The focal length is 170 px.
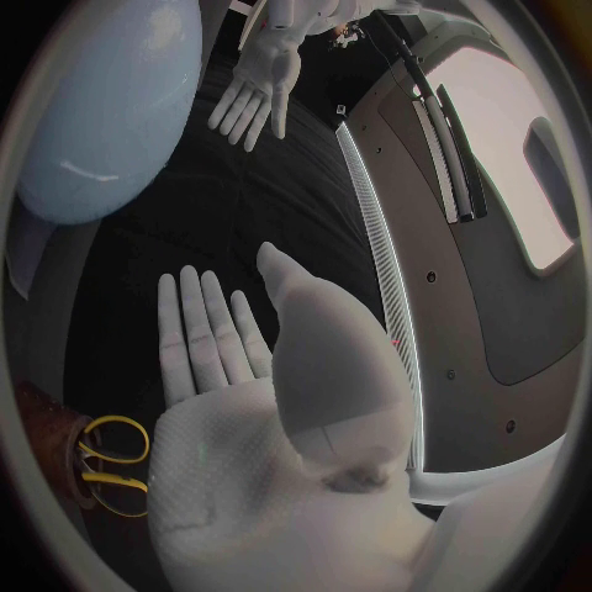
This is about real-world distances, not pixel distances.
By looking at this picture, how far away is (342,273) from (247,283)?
697 mm

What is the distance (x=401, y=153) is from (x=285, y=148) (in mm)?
1260

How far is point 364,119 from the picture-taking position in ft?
5.776

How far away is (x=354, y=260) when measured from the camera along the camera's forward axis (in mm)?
1274

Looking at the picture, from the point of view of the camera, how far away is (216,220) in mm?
643

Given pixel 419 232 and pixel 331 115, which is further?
pixel 331 115

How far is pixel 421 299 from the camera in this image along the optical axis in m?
1.086

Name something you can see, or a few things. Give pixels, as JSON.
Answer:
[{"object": "scissors", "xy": [109, 479]}]

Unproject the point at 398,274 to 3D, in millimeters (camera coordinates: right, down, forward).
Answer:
(946, -147, 1274)

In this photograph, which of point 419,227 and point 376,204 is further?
point 376,204

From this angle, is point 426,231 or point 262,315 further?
point 426,231

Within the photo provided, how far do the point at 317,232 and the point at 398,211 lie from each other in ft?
3.114

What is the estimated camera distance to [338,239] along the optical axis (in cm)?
120.3

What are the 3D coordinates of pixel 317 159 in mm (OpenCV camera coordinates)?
(266, -1080, 1435)

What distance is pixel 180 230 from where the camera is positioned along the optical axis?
538 millimetres

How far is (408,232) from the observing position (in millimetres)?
1225

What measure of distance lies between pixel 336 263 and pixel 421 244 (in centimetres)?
80.5

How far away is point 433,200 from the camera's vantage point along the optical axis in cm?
102.7
